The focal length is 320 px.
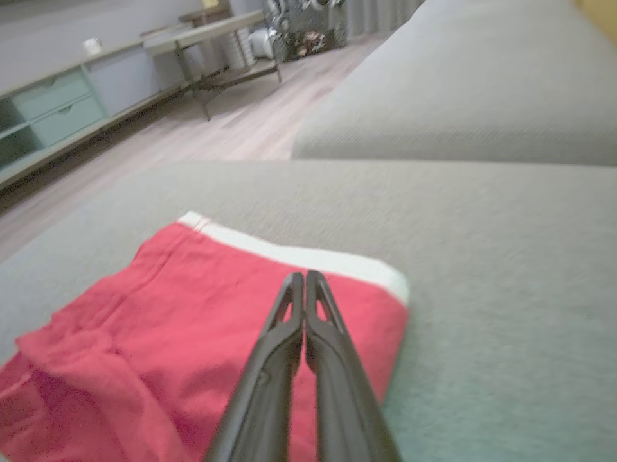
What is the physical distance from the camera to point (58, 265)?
0.327 metres

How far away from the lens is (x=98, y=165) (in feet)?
6.049

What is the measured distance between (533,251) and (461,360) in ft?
0.308

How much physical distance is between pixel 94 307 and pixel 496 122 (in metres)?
0.499

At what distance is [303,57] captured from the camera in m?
3.032

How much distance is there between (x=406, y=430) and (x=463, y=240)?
13.2 cm

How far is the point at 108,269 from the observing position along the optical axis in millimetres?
290

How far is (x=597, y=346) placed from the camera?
0.464ft

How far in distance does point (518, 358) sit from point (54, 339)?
0.719 feet

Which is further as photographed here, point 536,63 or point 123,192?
point 536,63

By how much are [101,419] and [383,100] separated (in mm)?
565

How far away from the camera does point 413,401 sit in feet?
0.464

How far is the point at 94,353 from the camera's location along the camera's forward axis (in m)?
0.129

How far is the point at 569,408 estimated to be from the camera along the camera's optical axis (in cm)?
12.5

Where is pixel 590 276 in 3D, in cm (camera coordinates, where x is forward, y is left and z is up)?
(17.2, -15.6, -2.5)

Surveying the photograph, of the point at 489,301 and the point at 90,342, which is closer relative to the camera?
the point at 90,342

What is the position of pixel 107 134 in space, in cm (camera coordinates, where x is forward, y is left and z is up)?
(233.3, 147.5, 71.0)

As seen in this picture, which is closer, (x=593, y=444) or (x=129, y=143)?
(x=593, y=444)

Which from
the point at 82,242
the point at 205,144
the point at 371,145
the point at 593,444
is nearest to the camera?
the point at 593,444

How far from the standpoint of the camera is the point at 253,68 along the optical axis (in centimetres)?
305.5

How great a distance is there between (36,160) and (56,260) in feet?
6.368

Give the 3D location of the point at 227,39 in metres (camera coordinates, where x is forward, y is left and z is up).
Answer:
(3.025, 0.745, 1.765)

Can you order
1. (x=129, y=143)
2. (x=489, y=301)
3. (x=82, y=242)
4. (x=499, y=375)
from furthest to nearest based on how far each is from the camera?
(x=129, y=143) > (x=82, y=242) > (x=489, y=301) > (x=499, y=375)
